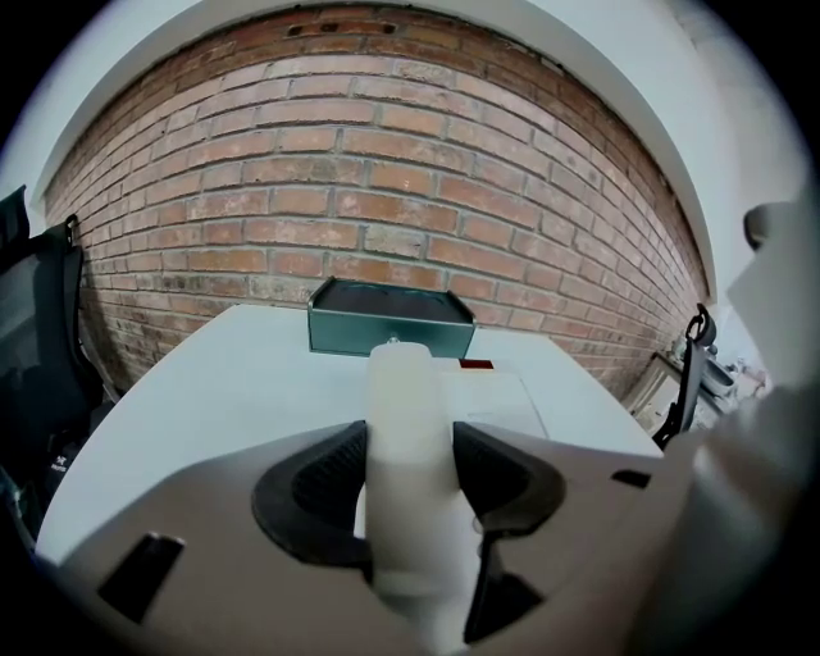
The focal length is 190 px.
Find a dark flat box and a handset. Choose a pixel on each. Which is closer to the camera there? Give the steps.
Dark flat box: pixel (391, 322), depth ≈ 26.1 cm
Handset: pixel (408, 437), depth ≈ 8.6 cm
Comparison: 8.6 < 26.1
Answer: handset
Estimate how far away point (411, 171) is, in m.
0.29
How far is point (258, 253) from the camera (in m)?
0.32
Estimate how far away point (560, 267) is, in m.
0.40
